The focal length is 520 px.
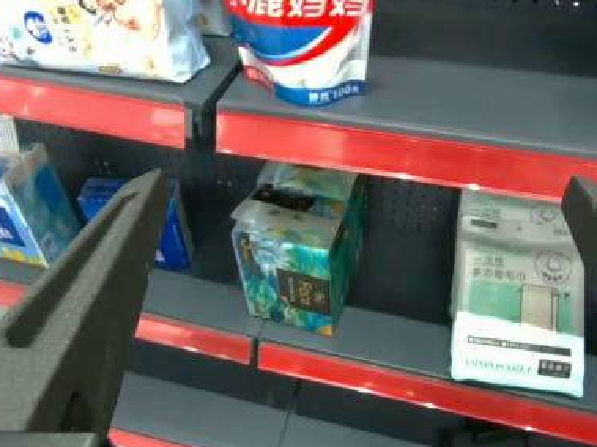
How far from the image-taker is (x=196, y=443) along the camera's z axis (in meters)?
0.968

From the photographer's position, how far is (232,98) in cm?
50.0

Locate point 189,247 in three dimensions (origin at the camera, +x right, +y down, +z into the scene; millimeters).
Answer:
(-173, 39, 854)

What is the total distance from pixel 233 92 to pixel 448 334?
0.470 m

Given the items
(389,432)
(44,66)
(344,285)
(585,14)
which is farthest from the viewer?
(389,432)

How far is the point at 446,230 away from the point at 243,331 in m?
0.368

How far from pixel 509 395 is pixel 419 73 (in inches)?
17.09

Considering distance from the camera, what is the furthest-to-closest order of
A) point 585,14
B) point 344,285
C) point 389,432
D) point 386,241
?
point 389,432
point 386,241
point 344,285
point 585,14

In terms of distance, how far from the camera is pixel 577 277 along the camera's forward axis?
0.689m

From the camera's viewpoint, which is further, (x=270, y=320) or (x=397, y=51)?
(x=270, y=320)

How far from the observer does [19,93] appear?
535 millimetres

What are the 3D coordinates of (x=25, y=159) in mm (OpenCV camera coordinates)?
(-387, -92, 764)

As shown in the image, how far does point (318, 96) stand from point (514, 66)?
220 mm

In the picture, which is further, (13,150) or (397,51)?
(13,150)

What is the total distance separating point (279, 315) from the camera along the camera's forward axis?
74.8 cm

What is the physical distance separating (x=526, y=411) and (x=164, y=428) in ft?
2.120

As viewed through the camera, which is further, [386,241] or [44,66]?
[386,241]

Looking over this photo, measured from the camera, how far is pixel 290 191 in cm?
68.9

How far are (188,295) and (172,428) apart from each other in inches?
13.11

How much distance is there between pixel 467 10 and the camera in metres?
0.630

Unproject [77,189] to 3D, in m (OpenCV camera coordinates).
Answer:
(-0.387, -0.060, 0.943)

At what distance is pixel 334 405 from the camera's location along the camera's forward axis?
40.14 inches

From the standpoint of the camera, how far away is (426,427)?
3.259 feet
